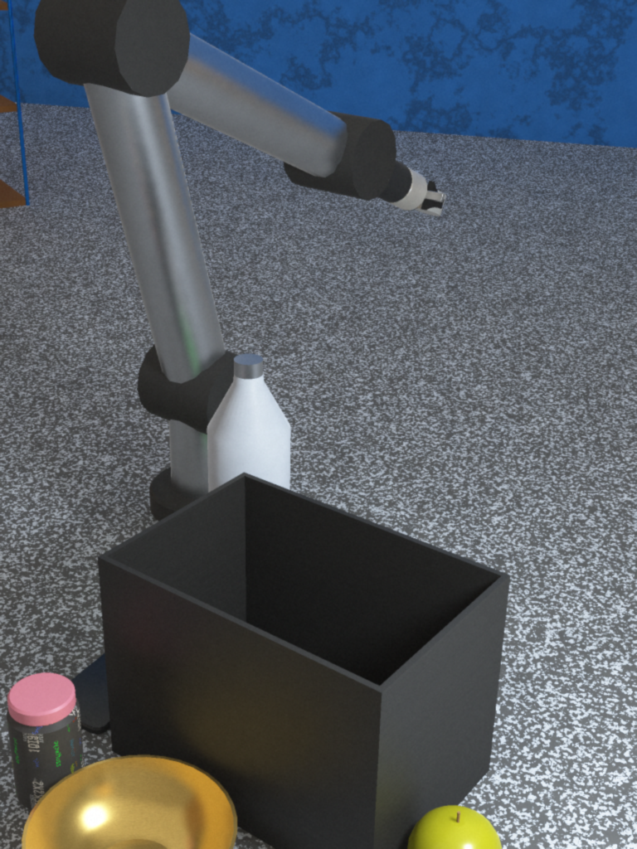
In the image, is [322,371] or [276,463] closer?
[276,463]

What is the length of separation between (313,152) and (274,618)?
61.1 cm

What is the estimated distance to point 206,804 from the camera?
40.01 inches

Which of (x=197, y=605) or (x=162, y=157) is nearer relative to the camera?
(x=197, y=605)

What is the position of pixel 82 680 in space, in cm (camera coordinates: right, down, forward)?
(-24.3, 26.4, 120.2)

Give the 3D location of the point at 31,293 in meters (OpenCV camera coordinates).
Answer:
(-0.557, -0.253, 2.262)

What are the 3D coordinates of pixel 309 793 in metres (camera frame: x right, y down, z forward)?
(-0.007, 0.304, 0.959)

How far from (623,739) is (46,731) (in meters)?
0.56

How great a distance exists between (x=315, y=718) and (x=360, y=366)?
1.11 meters

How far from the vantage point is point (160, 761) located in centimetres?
103.8

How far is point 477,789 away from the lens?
1084 millimetres

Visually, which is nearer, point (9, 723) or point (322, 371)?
point (9, 723)

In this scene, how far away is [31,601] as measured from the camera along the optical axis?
1340mm

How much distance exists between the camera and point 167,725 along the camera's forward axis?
1049mm

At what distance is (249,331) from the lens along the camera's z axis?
210.9 cm

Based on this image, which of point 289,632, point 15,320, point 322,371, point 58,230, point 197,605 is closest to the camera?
point 197,605

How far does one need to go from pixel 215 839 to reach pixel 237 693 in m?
0.13

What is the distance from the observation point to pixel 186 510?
3.607 feet

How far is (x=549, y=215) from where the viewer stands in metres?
2.83

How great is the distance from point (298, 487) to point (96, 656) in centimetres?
43.4

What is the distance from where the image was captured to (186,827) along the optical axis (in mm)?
1018

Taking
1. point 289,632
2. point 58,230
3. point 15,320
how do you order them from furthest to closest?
1. point 58,230
2. point 15,320
3. point 289,632

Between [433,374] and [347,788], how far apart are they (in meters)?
1.10
